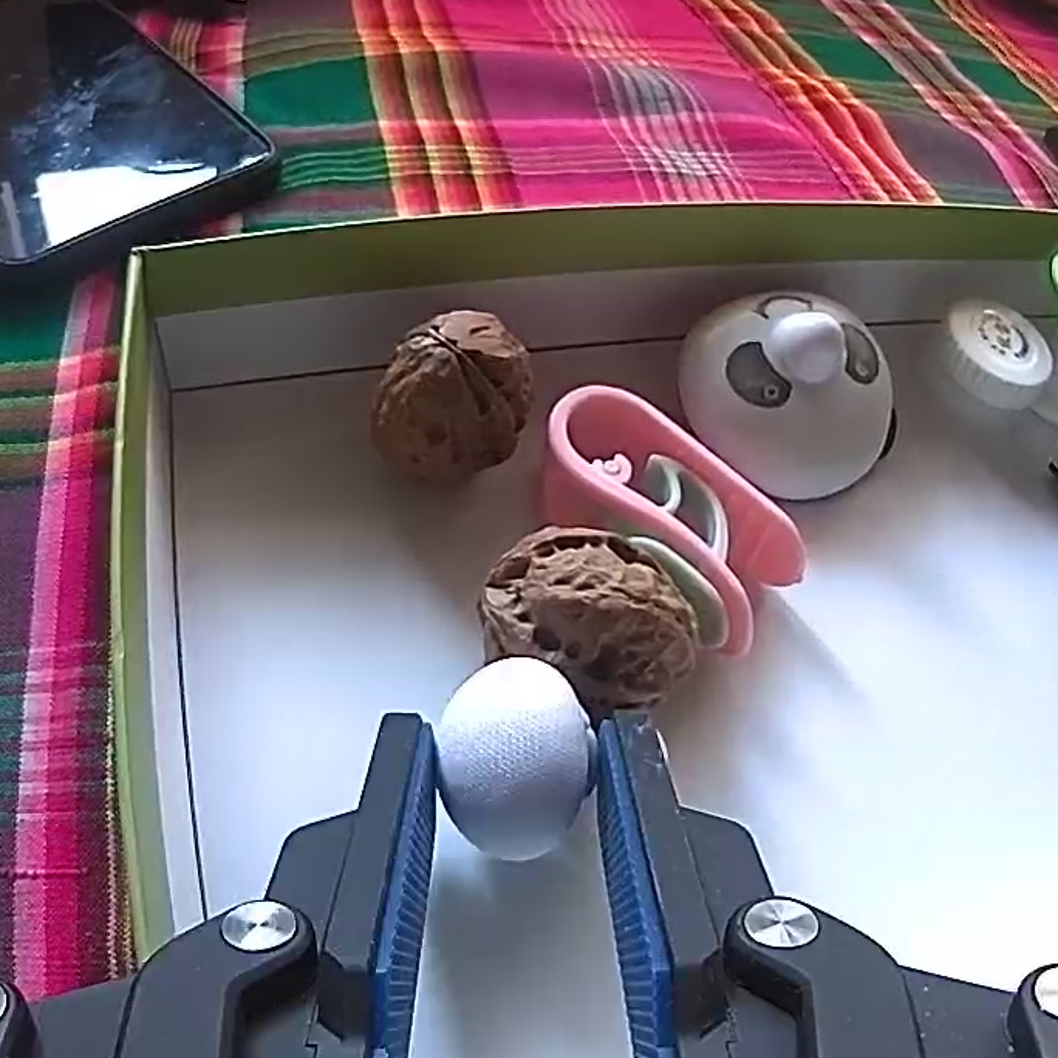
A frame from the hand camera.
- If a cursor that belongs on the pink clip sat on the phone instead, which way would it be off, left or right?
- left
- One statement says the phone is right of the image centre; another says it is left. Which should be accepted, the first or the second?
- the second
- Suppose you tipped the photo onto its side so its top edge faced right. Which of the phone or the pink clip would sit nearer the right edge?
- the phone
